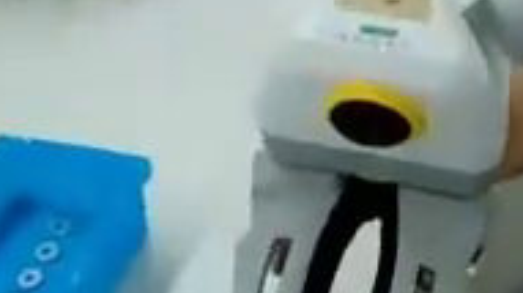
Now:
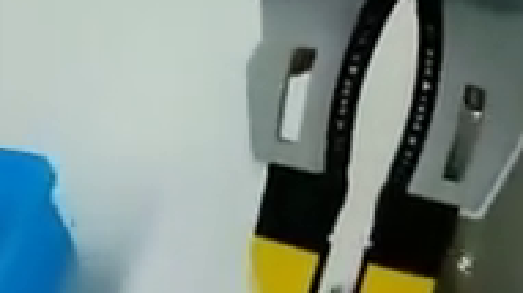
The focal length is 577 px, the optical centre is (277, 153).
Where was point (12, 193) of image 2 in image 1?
[111, 190]
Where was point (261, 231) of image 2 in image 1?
moved
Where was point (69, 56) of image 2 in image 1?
[144, 119]
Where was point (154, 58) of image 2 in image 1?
[209, 126]
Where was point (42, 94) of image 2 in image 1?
[124, 141]
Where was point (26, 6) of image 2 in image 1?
[107, 83]
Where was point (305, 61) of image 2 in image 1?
moved
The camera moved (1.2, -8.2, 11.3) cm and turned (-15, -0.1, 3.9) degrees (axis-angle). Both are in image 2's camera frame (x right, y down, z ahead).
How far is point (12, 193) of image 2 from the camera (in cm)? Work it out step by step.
In image 1: (111, 190)
Lens distortion: too large to triangulate
Depth ≈ 23.2 cm
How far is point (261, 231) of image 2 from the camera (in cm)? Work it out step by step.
In image 1: it moved, so can't triangulate
Depth ≈ 16.6 cm
